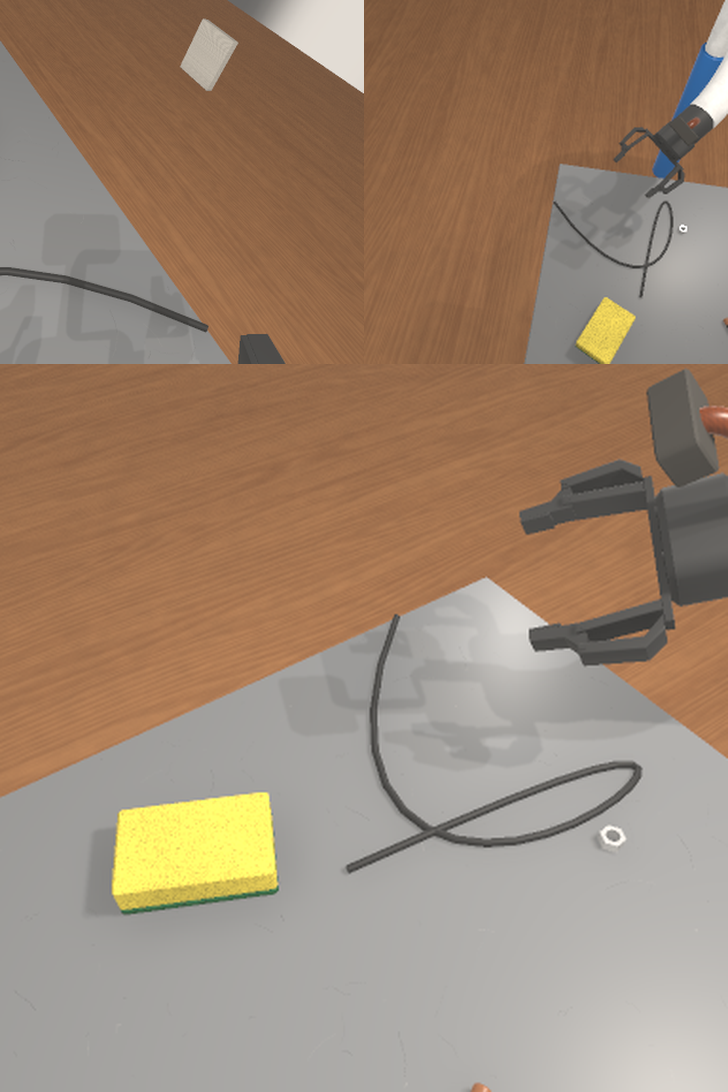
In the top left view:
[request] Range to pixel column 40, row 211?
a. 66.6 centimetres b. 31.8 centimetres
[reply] b. 31.8 centimetres
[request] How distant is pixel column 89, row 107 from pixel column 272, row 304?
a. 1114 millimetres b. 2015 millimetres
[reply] a. 1114 millimetres
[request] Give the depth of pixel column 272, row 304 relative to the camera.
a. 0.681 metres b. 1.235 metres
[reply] b. 1.235 metres
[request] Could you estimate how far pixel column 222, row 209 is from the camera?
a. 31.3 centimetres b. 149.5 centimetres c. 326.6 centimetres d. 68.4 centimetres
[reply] b. 149.5 centimetres
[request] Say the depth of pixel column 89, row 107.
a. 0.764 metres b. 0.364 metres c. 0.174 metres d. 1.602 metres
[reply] d. 1.602 metres
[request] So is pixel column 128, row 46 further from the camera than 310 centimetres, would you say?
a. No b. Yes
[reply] a. No
